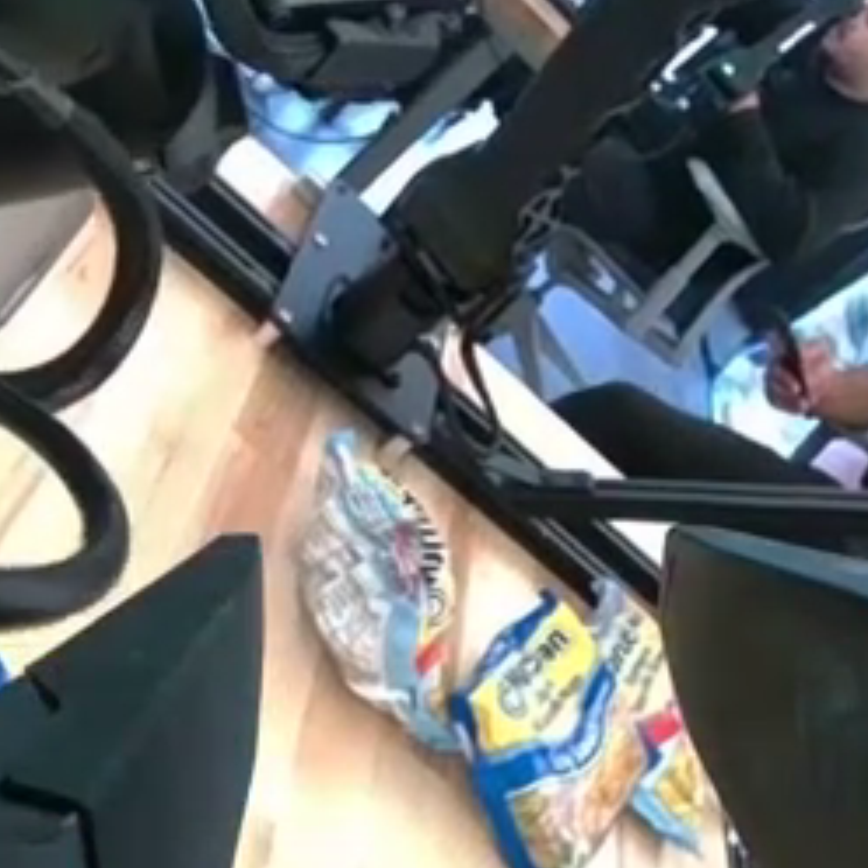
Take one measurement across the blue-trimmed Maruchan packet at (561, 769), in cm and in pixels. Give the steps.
Real span ≈ 11.5 cm
Edge pixels: (504, 636), (595, 849)
Apparent span = √((595 − 504)² + (849 − 636)²) = 232 px
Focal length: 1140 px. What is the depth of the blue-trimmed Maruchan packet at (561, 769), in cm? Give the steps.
Distance = focal length × real span ÷ apparent span = 1140 × 11.5 ÷ 232 = 56.5 cm
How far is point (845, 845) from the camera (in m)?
0.07
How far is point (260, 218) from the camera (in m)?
0.72
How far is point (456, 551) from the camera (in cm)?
70.3
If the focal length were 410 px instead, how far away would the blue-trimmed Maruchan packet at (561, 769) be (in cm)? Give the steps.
Distance = focal length × real span ÷ apparent span = 410 × 11.5 ÷ 232 = 20.3 cm
